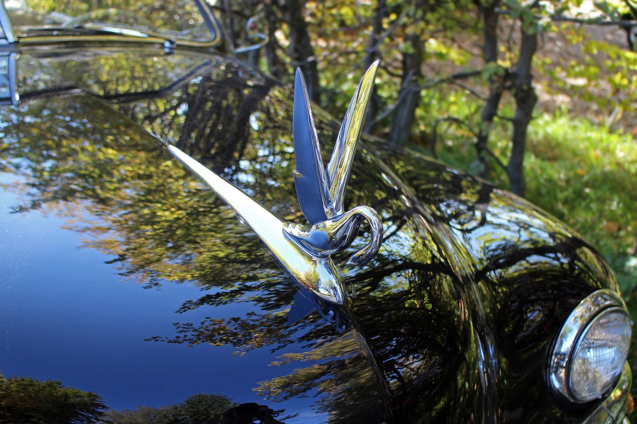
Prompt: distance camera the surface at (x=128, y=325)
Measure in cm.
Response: ~104.9 cm

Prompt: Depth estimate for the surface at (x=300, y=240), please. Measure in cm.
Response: ~113.1 cm

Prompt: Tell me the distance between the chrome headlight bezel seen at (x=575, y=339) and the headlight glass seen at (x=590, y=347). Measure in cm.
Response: ~2.5 cm

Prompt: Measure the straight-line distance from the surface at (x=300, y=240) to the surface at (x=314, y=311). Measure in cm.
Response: ~9.3 cm

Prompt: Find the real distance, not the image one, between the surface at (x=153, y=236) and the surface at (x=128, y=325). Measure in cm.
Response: ~14.8 cm

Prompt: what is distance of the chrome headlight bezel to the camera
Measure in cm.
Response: ~125.0 cm

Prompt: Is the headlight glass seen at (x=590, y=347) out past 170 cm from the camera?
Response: no

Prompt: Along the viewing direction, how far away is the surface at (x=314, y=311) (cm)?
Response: ~110.9 cm

